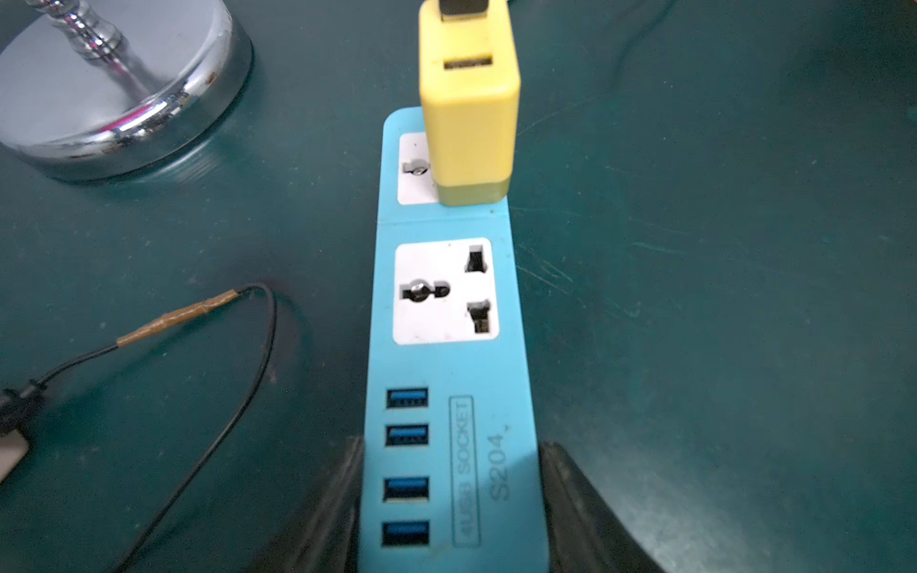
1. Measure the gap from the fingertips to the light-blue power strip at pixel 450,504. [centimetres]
I estimate 2.4 centimetres.
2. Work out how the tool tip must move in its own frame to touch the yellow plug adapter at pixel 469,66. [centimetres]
Go 0.4 centimetres right, 9.6 centimetres up and 2.9 centimetres forward.
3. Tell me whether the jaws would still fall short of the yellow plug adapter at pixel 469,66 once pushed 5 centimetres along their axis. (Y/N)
N
